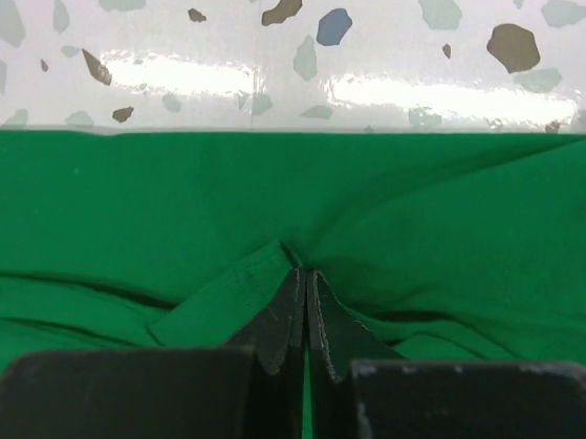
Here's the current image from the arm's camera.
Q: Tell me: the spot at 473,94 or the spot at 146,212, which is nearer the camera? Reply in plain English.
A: Of the spot at 473,94 and the spot at 146,212, the camera is closer to the spot at 473,94.
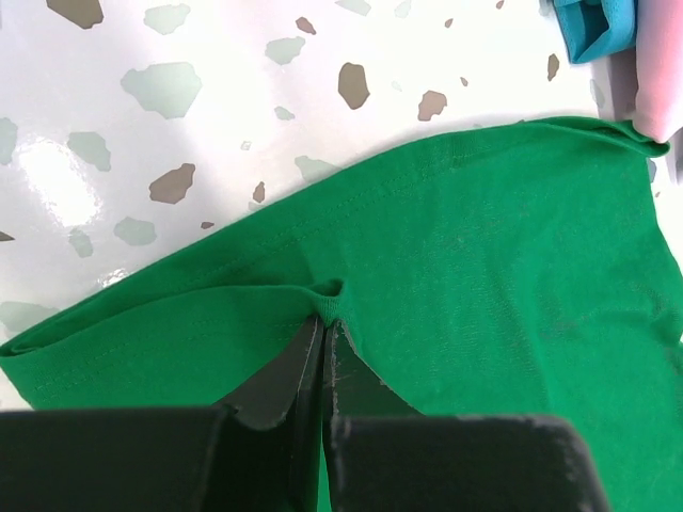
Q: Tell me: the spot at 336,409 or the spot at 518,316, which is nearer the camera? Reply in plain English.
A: Of the spot at 336,409 and the spot at 518,316, the camera is closer to the spot at 336,409.
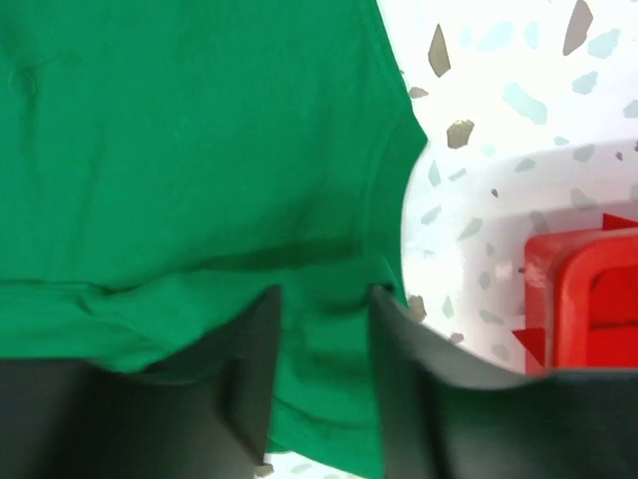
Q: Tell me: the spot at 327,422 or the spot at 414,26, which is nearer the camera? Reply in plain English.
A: Of the spot at 327,422 and the spot at 414,26, the camera is closer to the spot at 414,26.
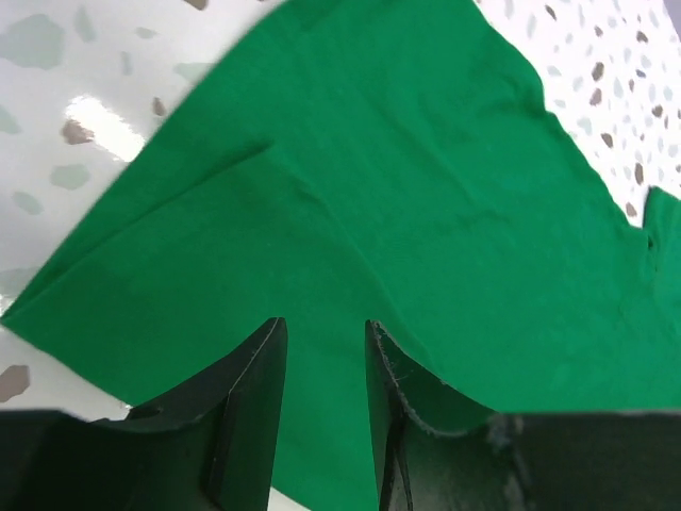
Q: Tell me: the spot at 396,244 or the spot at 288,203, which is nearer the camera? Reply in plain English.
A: Of the spot at 396,244 and the spot at 288,203, the camera is closer to the spot at 288,203.
